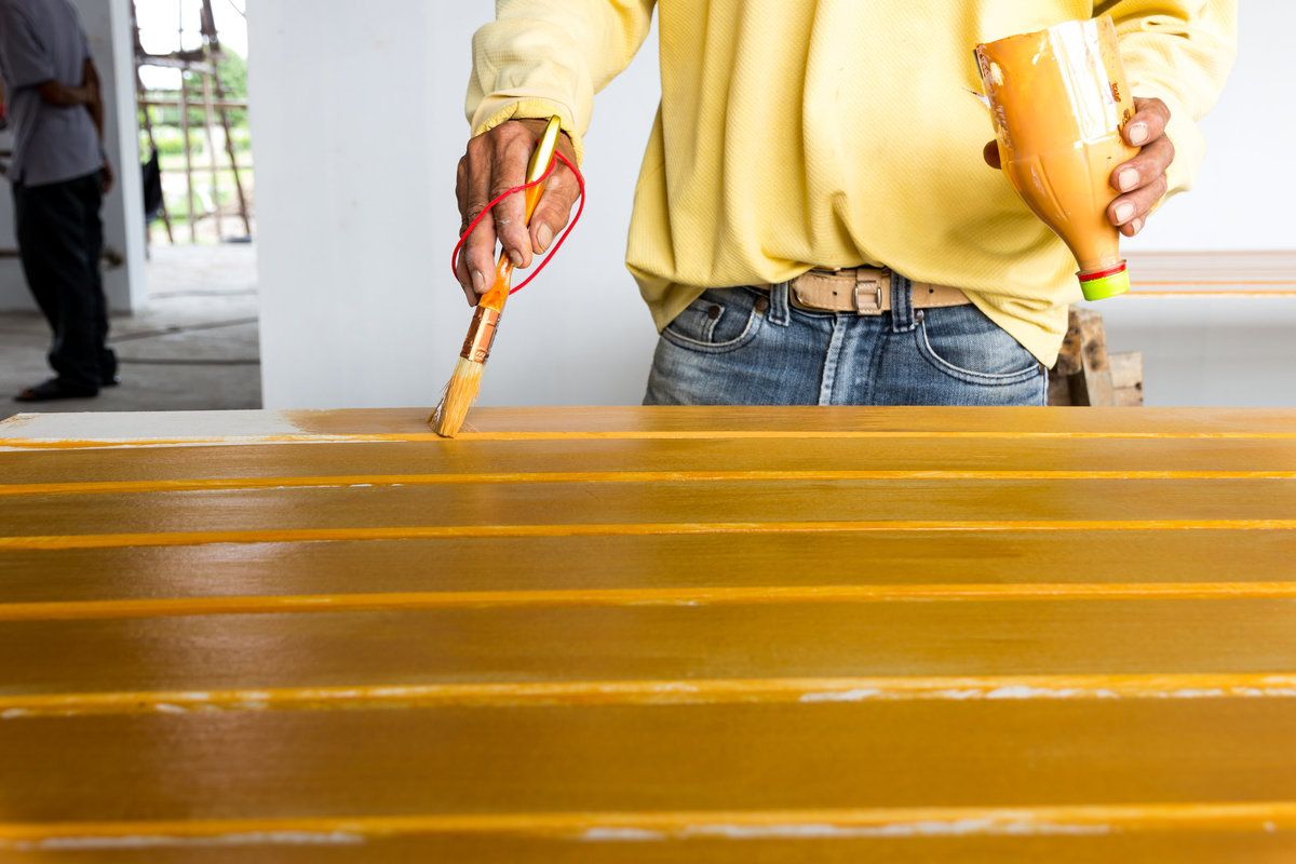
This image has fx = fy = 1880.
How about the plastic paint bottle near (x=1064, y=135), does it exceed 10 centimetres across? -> no
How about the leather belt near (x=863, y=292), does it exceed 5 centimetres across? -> no
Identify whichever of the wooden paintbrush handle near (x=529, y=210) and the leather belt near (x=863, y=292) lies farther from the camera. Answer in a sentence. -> For the wooden paintbrush handle near (x=529, y=210) versus the leather belt near (x=863, y=292), the deeper object is the leather belt.
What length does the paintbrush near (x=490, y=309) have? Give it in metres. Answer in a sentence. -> The maximum extent of the paintbrush near (x=490, y=309) is roughly 0.224 metres.
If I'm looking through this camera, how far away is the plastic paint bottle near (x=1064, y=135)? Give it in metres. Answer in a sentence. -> The camera sees the plastic paint bottle near (x=1064, y=135) at a depth of 1.180 metres.
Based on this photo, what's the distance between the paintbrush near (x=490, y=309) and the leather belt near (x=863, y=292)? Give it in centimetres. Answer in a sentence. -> The 3D distance between the paintbrush near (x=490, y=309) and the leather belt near (x=863, y=292) comes to 34.6 centimetres.
